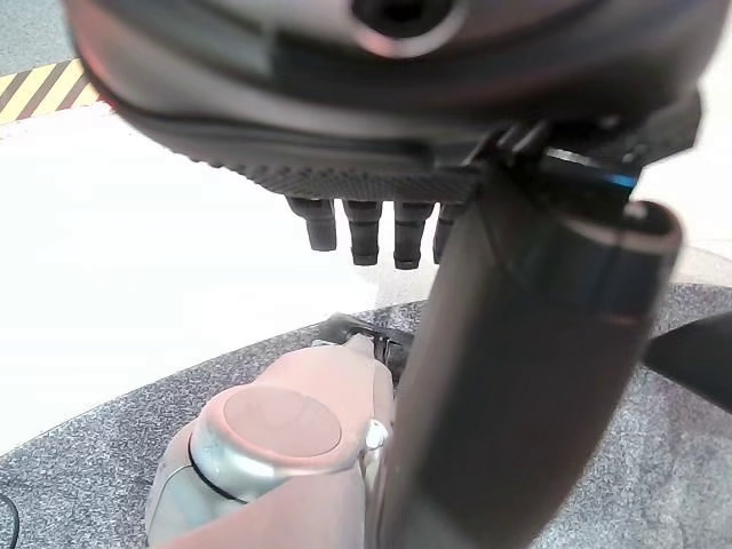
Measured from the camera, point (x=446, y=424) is 71 millimetres away.
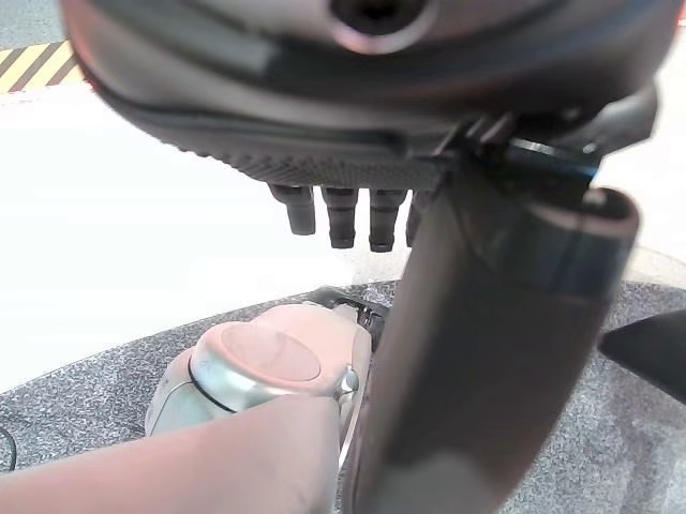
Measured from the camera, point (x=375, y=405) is 83 millimetres away.
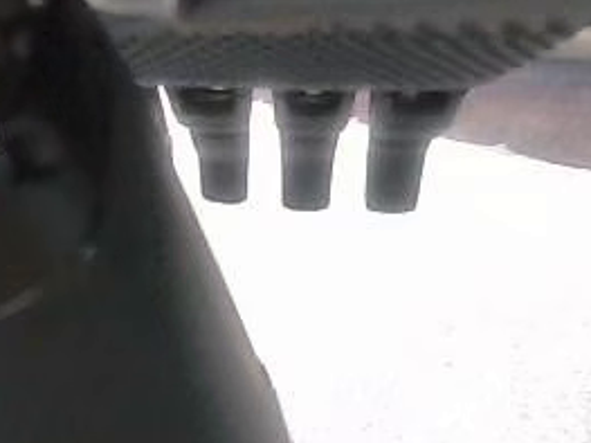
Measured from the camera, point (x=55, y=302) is 54 millimetres away.
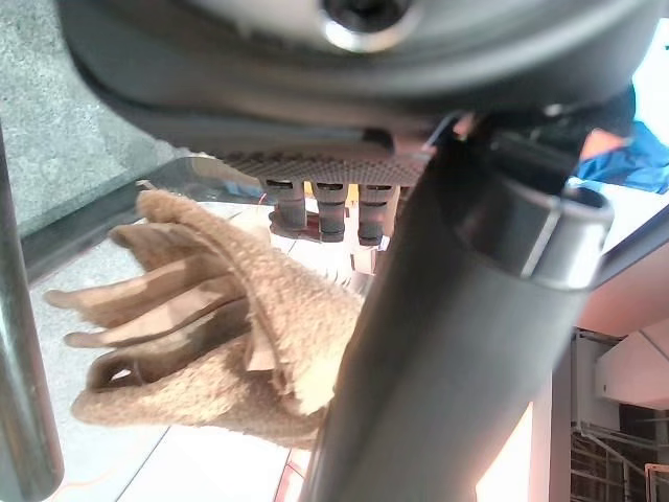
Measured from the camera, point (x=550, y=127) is 51 millimetres away.
